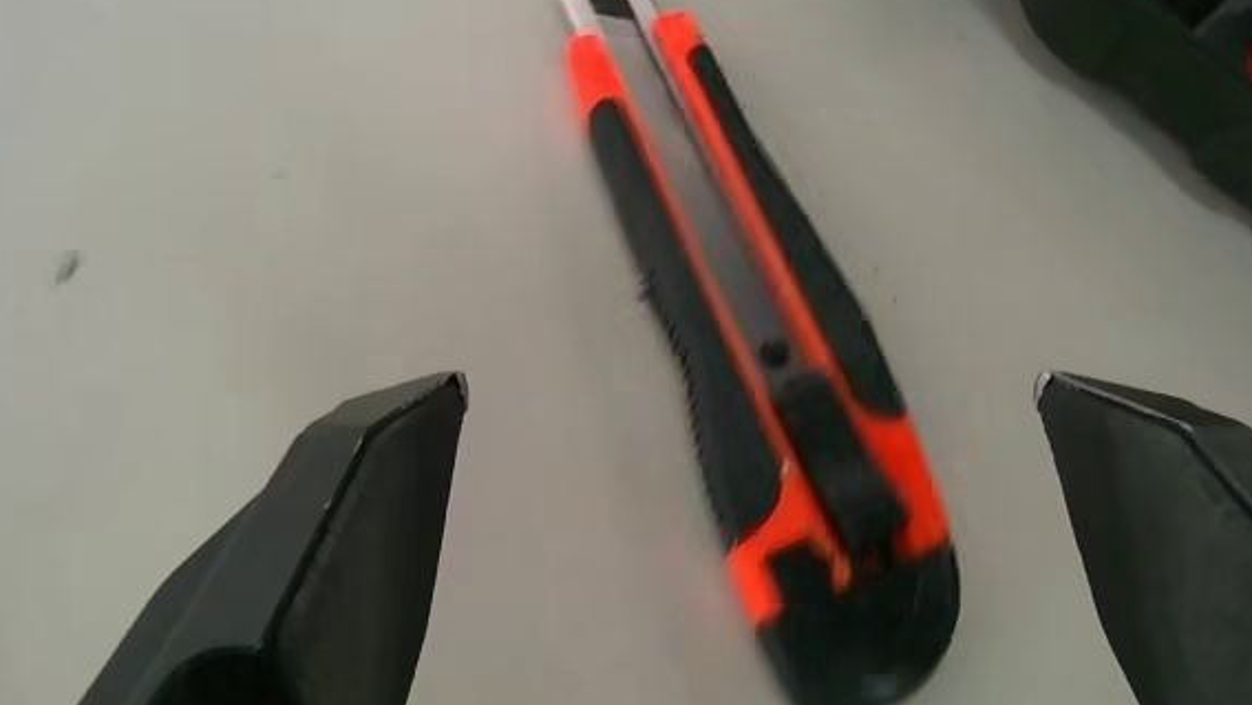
**To pick up the orange-and-black-handled screwdriver @ column 820, row 487, how wide is it across? Use a full sentence.**
A gripper closing on the orange-and-black-handled screwdriver @ column 820, row 487 needs an opening of about 0.034 metres.

**The orange-and-black-handled screwdriver @ column 820, row 487, length end to end? Use a full sentence.**
The maximum extent of the orange-and-black-handled screwdriver @ column 820, row 487 is roughly 0.140 metres.

